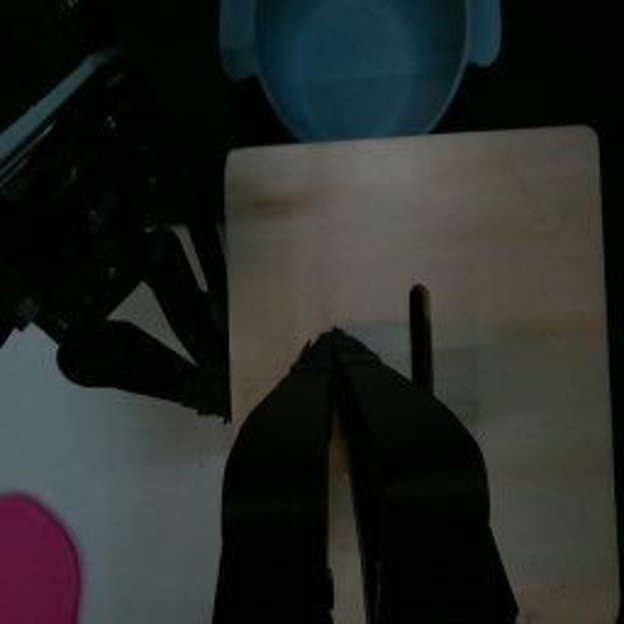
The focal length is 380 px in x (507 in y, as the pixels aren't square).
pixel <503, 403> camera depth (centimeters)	14
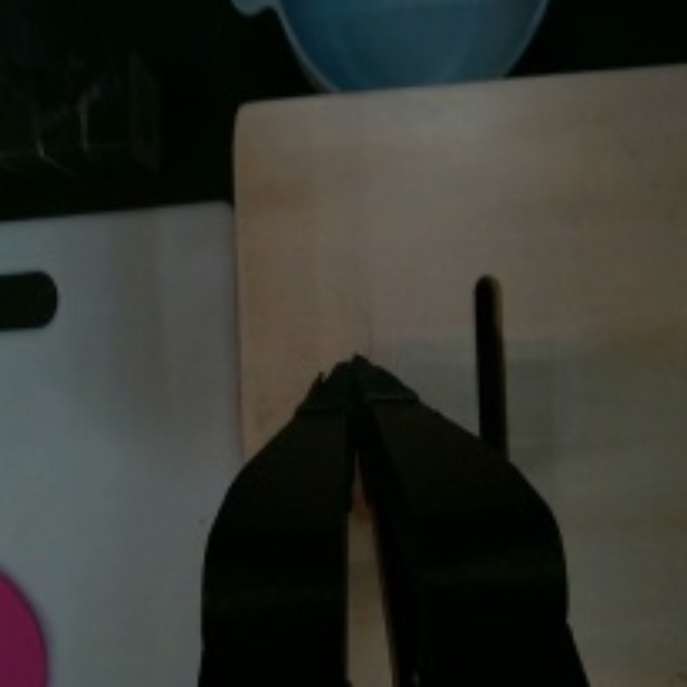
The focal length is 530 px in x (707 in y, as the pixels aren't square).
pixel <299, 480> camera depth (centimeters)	9
